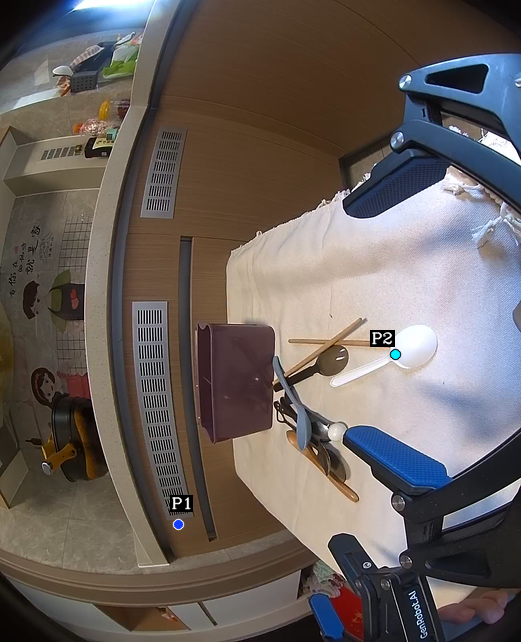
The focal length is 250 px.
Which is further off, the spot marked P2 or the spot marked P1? The spot marked P1.
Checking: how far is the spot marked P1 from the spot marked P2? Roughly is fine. About 72cm.
